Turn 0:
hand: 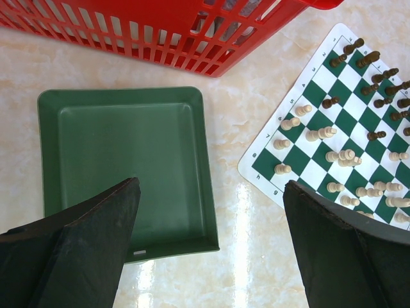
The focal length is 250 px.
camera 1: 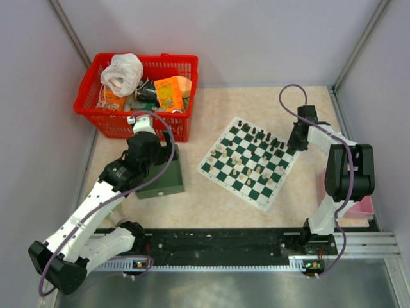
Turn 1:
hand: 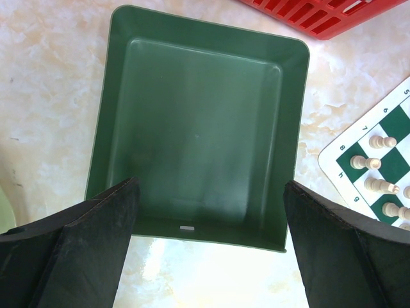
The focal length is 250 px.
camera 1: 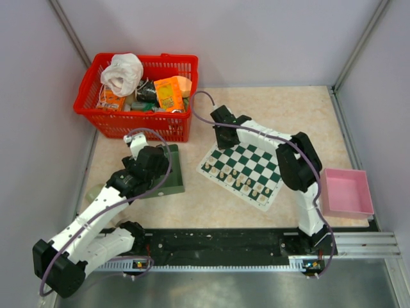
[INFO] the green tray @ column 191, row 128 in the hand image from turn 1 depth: 28.0 cm
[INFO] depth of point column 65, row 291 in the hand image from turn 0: 7.7 cm
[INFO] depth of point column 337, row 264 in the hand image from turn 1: 8.5 cm
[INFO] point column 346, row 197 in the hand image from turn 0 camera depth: 40.5 cm
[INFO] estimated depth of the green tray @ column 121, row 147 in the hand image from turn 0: 33.6 cm
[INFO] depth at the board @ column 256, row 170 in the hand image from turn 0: 37.8 cm
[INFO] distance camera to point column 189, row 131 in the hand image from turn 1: 28.0 cm
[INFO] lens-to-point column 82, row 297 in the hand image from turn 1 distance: 8.7 cm
